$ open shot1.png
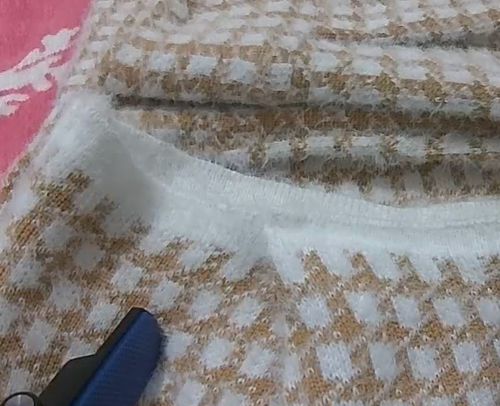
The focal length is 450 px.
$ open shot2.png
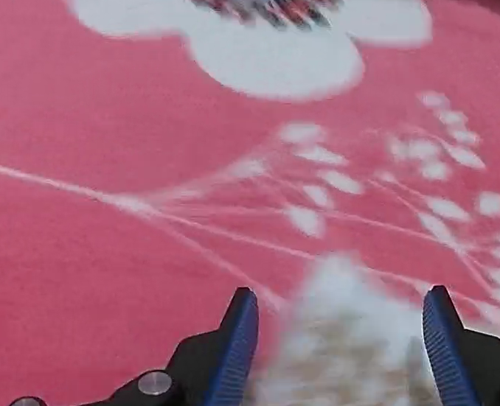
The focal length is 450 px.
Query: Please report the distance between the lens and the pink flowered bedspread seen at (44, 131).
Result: 18.6 centimeters
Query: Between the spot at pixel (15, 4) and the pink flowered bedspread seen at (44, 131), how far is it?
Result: 11.3 centimeters
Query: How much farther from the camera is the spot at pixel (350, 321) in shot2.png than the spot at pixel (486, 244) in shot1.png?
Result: 3.7 centimeters
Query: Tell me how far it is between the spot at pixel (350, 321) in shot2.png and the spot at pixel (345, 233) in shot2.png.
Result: 5.1 centimeters
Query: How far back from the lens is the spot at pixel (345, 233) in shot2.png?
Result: 18.1 centimeters
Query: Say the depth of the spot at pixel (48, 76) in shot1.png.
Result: 18.4 centimeters
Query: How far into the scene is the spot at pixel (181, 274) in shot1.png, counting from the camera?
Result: 11.0 centimeters
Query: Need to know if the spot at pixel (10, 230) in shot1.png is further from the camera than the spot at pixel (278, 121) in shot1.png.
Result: no
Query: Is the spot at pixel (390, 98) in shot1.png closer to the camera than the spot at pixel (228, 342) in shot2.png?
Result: no
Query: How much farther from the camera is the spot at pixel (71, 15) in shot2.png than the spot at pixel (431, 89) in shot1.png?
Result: 12.0 centimeters
